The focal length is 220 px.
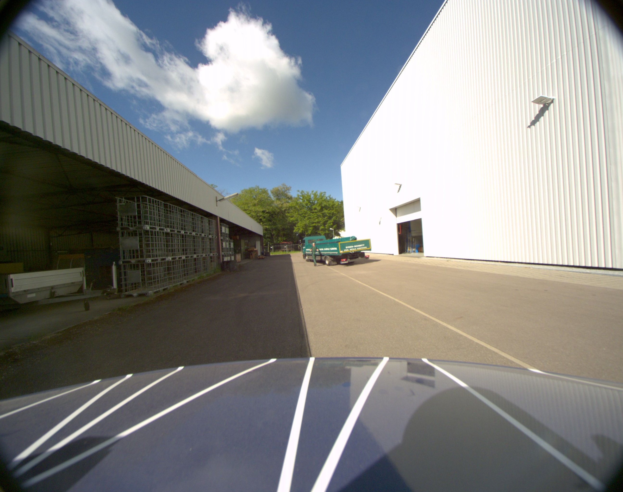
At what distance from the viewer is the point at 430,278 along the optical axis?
8912 mm

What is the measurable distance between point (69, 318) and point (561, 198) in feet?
51.2

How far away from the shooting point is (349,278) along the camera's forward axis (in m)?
10.9

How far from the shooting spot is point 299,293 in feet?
25.3

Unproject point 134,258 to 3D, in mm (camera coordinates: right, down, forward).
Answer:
(-6674, 380, 8194)

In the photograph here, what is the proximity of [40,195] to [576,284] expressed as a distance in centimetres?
2207

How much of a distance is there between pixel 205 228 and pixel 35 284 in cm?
781

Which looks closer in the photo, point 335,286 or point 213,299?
point 213,299

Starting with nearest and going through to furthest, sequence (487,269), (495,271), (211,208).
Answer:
(495,271), (487,269), (211,208)

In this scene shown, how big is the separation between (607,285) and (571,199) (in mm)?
3065

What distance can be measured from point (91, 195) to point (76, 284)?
855 cm

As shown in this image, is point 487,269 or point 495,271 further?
point 487,269

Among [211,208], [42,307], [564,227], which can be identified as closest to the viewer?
[42,307]

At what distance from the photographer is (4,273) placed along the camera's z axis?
40.5ft

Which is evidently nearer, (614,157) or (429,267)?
(614,157)

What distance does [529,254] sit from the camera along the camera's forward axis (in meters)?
8.75

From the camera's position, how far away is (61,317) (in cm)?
597

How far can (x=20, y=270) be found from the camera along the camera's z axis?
42.7 feet

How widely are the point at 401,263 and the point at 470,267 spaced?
4.49 metres

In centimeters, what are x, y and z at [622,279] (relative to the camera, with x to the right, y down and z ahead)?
(877, 87, 619)

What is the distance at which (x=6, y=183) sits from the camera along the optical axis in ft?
30.1

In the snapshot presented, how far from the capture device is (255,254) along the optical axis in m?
34.3

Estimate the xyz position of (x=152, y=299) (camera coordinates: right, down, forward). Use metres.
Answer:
(-5.43, 1.73, 7.39)
